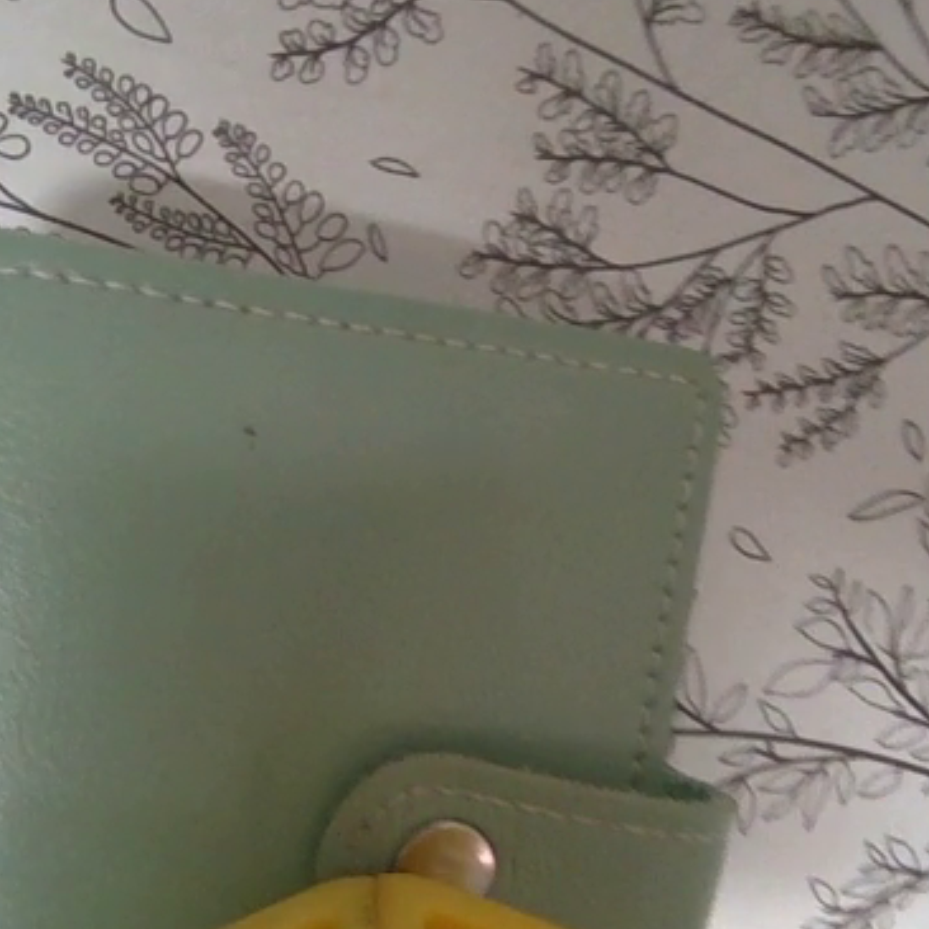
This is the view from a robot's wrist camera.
Question: Is the Euclidean distance from the gripper fingertips to the card holder at <308, 574> greater than 2 centimetres?
Answer: Yes.

Question: For reaching the metal snap stud at <442, 854>, does the card holder at <308, 574> go up or down in the picture?
Answer: down

